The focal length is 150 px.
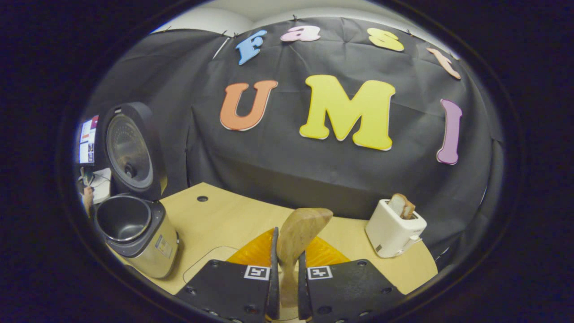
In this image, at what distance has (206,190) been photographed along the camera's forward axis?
705 millimetres

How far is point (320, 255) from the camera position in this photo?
83 mm

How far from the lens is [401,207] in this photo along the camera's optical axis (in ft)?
1.13

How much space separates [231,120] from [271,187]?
431 millimetres

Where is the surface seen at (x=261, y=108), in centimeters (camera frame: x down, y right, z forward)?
(-34.7, -10.5, 61.4)

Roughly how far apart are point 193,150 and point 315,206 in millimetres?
834

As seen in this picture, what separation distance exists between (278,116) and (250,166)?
0.28m

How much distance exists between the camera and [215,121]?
2.340 feet

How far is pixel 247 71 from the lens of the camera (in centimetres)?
62.7

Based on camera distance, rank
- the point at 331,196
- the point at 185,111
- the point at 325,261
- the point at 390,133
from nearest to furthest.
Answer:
the point at 325,261, the point at 390,133, the point at 331,196, the point at 185,111

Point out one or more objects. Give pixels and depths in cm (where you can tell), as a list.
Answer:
- open cooker (134, 233)
- bread slice (402, 205): 34.3 cm
- white toaster (394, 229): 30.0 cm
- spoon (301, 231): 8.1 cm

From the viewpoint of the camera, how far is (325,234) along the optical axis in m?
0.47

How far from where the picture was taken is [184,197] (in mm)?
583

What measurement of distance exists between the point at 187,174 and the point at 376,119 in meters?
1.18

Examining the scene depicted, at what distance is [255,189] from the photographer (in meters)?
0.70

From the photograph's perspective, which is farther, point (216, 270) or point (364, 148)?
point (364, 148)

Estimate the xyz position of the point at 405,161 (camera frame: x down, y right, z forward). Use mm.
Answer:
(-55, 435, 397)
